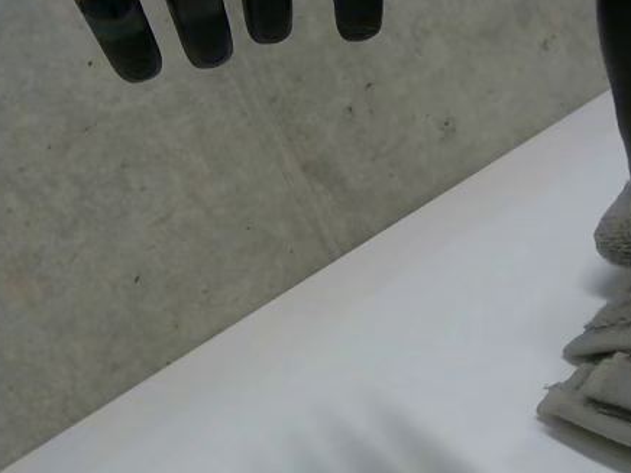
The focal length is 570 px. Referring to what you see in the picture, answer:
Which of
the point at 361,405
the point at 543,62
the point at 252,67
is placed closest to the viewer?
the point at 361,405

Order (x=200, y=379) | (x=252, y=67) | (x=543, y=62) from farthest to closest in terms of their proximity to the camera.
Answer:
(x=543, y=62) > (x=252, y=67) > (x=200, y=379)

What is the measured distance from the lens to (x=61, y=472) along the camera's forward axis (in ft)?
1.729

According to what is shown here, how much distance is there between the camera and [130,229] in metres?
0.630

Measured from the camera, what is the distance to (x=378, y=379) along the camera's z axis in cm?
40.1

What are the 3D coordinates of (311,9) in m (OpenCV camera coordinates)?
(-0.004, -0.269, 0.669)

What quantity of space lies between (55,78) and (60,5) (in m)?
0.074

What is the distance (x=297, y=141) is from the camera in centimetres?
67.6

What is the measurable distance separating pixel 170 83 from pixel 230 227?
6.73 inches

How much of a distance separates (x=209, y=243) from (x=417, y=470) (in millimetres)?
414

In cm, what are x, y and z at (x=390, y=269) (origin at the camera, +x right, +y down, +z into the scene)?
(7.7, 3.4, 58.4)

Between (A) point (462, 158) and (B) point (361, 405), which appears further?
(A) point (462, 158)

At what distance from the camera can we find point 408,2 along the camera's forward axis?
704 millimetres

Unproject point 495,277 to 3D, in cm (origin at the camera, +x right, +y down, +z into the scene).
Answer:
(14.7, 3.3, 45.2)

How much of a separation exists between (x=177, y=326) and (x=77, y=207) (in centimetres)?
16.4

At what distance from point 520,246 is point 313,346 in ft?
0.661

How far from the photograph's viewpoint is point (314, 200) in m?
0.688

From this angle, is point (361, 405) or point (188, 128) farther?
point (188, 128)

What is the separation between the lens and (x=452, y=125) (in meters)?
0.735

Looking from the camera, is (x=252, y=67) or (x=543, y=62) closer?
(x=252, y=67)

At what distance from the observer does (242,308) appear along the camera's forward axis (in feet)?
2.198

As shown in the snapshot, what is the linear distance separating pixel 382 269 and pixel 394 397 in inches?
9.29

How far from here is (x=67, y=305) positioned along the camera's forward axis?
61.8cm
